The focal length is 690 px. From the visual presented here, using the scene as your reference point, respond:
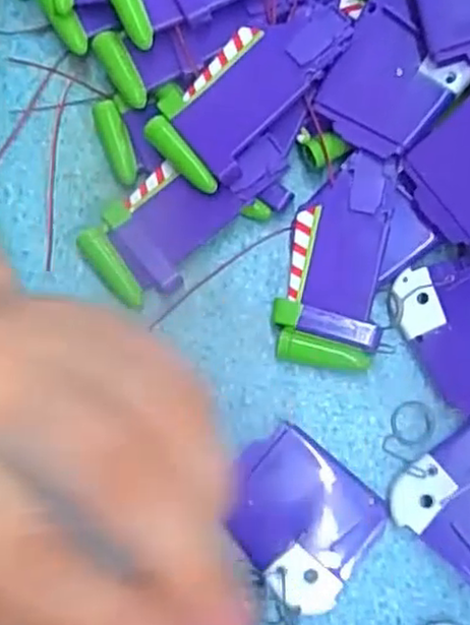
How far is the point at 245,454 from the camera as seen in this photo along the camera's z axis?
27.5 cm

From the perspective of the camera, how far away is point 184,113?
281mm

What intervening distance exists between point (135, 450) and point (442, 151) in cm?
18.4

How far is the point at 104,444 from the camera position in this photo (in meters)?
0.136

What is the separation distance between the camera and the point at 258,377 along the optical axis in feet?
0.934

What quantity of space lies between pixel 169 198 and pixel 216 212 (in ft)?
0.068

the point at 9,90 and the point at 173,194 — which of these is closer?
the point at 173,194

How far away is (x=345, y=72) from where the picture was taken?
0.902ft

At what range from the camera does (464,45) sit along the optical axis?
0.815 ft

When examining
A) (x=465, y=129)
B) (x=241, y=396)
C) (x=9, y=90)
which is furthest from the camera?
(x=9, y=90)

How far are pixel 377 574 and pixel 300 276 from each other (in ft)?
0.396

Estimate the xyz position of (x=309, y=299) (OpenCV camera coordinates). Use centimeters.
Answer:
(3.1, -0.5, 27.7)

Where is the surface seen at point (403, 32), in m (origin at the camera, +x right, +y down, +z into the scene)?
(0.067, -0.112, 0.267)

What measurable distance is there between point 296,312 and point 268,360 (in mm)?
25

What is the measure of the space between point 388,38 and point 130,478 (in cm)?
21.2

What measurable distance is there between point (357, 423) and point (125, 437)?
0.520ft

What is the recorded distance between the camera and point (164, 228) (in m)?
0.293

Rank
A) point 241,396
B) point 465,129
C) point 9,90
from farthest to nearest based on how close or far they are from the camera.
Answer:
point 9,90, point 241,396, point 465,129

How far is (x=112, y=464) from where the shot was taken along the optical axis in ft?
0.444

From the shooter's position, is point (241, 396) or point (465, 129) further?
point (241, 396)

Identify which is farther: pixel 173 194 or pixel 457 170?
pixel 173 194

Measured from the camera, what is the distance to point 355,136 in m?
0.274

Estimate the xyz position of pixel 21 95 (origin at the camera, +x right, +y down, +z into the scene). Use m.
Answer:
(-0.096, -0.099, 0.319)
